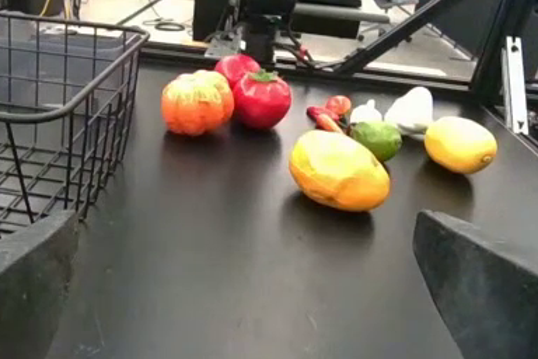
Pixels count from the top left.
**If a cover slid in from the right edge of the image, would the red fruit @ (262, 94) be hidden before or after the green lime?**
After.

**The green lime is not as close as the red fruit @ (262, 94) to which side edge of the photo, left or right?**
Left.

